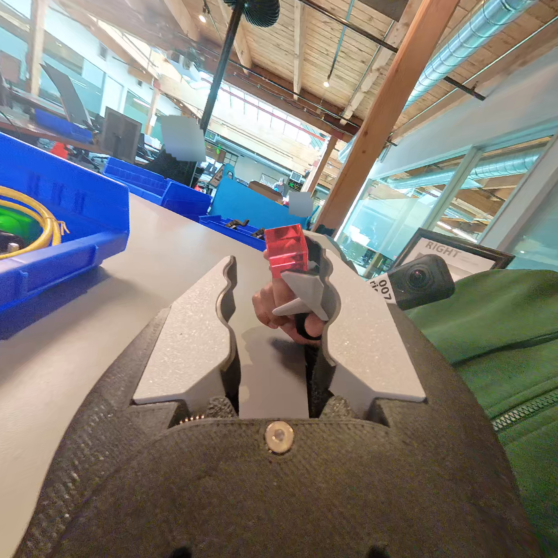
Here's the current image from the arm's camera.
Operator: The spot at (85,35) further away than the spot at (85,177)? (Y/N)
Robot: Y
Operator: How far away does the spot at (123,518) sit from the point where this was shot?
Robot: Approx. 4.0 cm
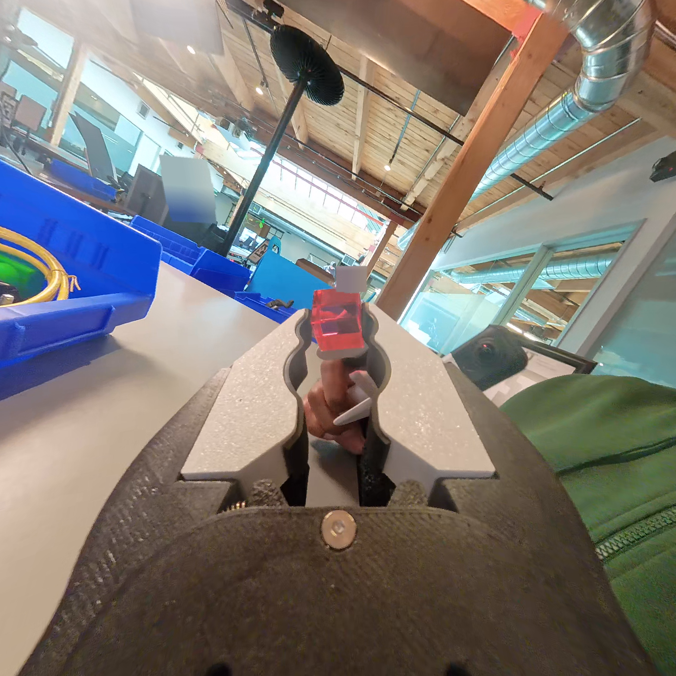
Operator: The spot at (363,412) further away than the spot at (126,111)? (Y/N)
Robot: N
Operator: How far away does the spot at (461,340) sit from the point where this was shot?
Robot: Approx. 394.5 cm
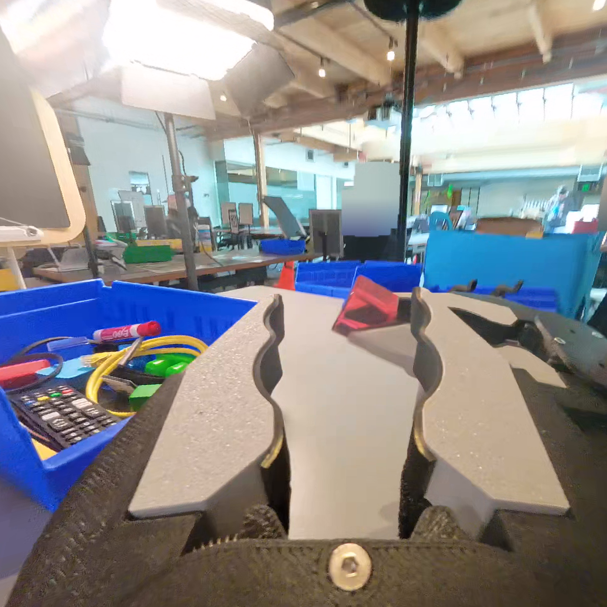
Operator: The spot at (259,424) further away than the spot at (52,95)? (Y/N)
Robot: N
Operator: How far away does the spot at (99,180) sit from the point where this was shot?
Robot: Approx. 557.2 cm
